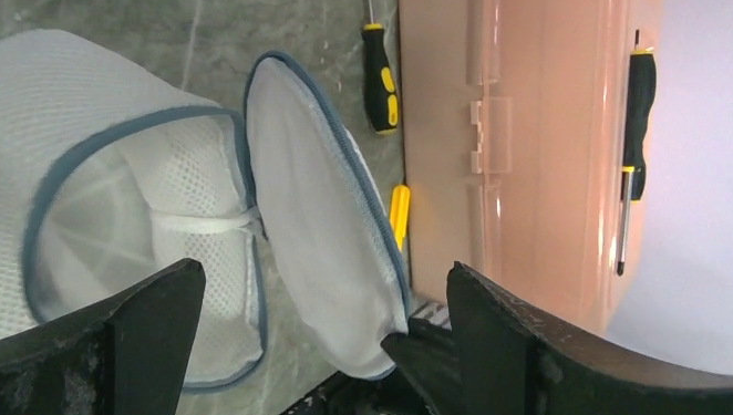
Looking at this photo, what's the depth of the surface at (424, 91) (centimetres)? 49.0 cm
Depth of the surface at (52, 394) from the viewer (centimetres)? 6.9 cm
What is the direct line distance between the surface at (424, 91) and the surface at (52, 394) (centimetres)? 45.8 cm
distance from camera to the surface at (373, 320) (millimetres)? 181 mm
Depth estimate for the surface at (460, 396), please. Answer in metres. 0.166 m
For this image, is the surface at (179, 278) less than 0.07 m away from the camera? nope
